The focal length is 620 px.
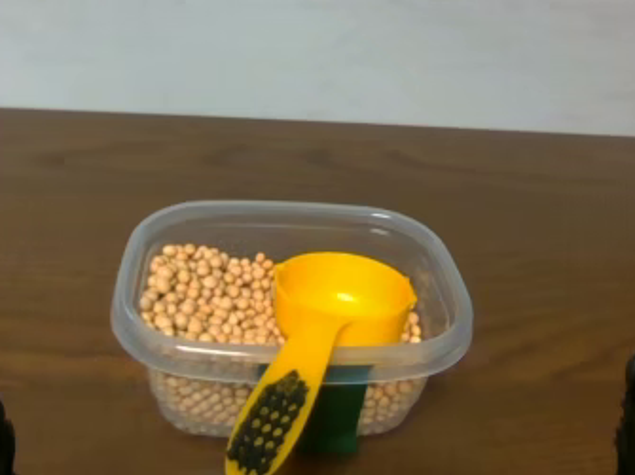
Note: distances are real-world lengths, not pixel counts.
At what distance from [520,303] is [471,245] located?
0.069m

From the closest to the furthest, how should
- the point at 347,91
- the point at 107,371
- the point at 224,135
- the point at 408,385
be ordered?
the point at 408,385
the point at 107,371
the point at 224,135
the point at 347,91

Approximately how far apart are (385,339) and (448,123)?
1.400ft

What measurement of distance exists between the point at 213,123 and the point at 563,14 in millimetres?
363

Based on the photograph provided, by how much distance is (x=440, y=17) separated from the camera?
58.8cm

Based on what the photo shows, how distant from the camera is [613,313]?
41.1cm

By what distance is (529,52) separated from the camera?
0.620 meters

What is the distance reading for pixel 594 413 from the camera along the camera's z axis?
33.3 centimetres

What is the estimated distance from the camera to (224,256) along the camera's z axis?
32.6 cm

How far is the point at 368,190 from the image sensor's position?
1.690 ft

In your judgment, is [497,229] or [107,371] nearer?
[107,371]

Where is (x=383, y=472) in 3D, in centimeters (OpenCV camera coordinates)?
(3.0, 10.8, 28.8)

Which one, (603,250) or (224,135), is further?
(224,135)

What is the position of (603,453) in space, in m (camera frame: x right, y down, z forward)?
(0.142, 0.107, 0.312)

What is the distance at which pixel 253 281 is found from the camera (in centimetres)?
31.9

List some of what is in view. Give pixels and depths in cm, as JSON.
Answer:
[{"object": "bright-yellow scoop", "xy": [311, 337], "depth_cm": 24.7}]

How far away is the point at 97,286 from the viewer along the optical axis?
37.4 centimetres

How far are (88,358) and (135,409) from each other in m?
0.045
